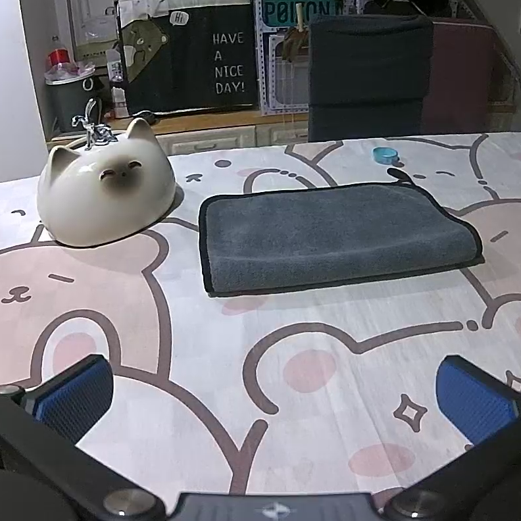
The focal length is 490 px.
Query: The white cat-shaped ceramic bowl at <108, 193> should sit in the middle of the final image. Trimming is not allowed, only adding canvas: which side, left or right?
Result: left
Query: Is the white cat-shaped ceramic bowl at <108, 193> closer to the left or right edge of the photo?
Result: left
